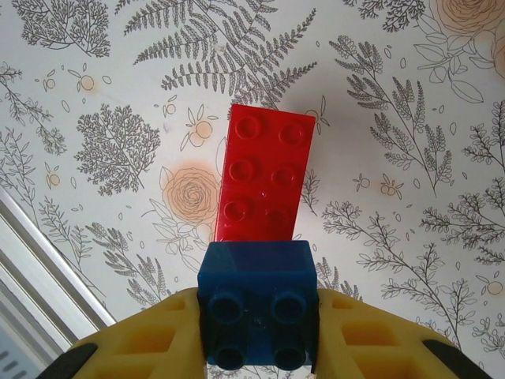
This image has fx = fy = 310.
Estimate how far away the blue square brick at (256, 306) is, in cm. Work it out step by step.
Actual size: about 3.1 cm
Edges: (200, 306), (317, 306)
Apparent size = 317 - 200 = 117 px
Distance from the camera = focal length * actual size / apparent size = 310 * 3.1 / 117 = 8.2 cm
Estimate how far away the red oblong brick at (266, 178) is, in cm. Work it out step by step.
Actual size: about 3.1 cm
Edges: (222, 172), (303, 183)
Apparent size = sqrt((303 - 222)^2 + (183 - 172)^2) = 82 px
Distance from the camera = focal length * actual size / apparent size = 310 * 3.1 / 82 = 11.7 cm
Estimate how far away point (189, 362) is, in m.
0.060
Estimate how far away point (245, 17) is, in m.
0.177
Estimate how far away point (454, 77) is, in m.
0.171
